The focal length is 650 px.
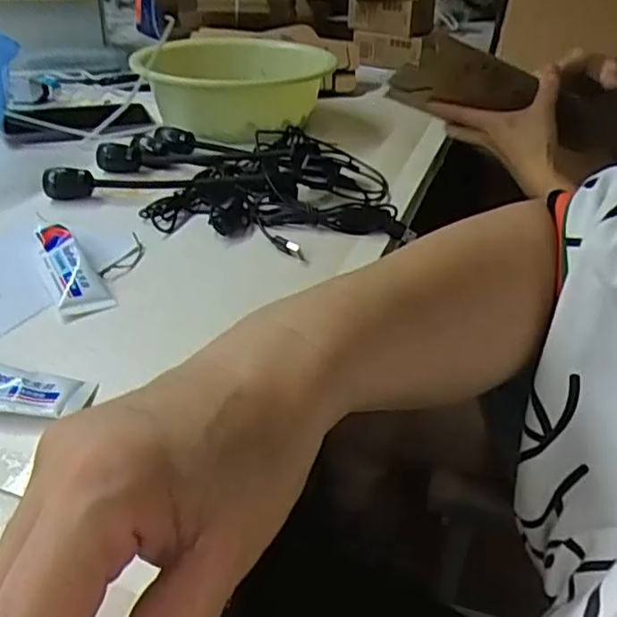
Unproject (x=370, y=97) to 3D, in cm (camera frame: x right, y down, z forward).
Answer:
(9.0, -30.6, 93.8)

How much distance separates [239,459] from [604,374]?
0.626ft

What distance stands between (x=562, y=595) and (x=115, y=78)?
0.86m

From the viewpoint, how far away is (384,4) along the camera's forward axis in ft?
3.46

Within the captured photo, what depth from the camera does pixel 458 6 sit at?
144.0cm

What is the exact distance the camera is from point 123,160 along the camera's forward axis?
2.123 ft

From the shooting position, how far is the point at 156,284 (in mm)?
489

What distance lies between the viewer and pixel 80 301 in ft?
1.46

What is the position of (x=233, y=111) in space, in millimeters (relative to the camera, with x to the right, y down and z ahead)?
(-81, -215, 707)

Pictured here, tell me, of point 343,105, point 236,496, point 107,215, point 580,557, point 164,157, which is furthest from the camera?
point 343,105

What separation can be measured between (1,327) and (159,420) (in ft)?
1.01

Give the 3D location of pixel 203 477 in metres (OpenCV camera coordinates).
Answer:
(-0.027, 0.043, 0.165)

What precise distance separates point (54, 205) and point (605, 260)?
0.47 m

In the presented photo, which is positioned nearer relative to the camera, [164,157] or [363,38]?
[164,157]

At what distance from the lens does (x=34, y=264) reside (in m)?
0.48

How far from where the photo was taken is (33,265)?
1.587 feet

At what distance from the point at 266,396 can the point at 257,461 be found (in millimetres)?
20

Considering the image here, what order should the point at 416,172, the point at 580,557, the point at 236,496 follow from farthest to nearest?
the point at 416,172
the point at 580,557
the point at 236,496

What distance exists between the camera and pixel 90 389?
374 mm

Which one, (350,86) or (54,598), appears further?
(350,86)

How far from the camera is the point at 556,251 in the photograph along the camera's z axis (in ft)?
1.05

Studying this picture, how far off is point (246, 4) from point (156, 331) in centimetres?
82.3

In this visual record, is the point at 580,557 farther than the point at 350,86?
No
